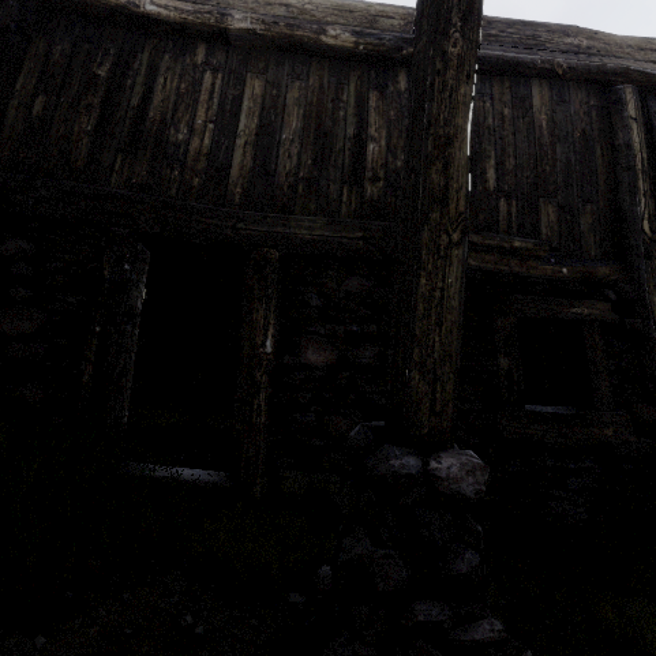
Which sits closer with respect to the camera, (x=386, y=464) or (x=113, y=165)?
(x=386, y=464)

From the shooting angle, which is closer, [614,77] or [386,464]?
[386,464]

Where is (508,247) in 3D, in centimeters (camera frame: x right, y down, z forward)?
(191, -89, 472)

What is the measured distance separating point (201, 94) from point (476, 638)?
16.8 ft

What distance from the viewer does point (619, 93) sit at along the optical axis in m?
5.12

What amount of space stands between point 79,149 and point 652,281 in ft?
20.4

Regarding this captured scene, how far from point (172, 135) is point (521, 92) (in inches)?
162

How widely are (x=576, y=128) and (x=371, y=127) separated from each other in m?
2.45

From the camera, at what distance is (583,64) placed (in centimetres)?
511

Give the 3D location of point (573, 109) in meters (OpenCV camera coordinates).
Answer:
(2.91, -2.62, 5.11)

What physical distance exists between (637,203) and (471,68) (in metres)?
3.77

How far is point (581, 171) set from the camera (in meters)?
5.03

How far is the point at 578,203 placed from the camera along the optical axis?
196 inches

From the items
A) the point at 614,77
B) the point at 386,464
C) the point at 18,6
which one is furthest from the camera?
the point at 614,77

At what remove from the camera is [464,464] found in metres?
2.21

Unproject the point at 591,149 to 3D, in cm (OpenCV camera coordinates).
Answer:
(306, -211, 508)

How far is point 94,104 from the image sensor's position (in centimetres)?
431

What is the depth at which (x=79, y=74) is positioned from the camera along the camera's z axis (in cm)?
439

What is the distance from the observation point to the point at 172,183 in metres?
4.37

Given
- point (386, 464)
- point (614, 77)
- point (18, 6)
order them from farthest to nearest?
point (614, 77)
point (18, 6)
point (386, 464)

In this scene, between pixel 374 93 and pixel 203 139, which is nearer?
pixel 203 139

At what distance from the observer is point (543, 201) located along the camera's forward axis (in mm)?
4918

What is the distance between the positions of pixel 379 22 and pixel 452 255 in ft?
14.0
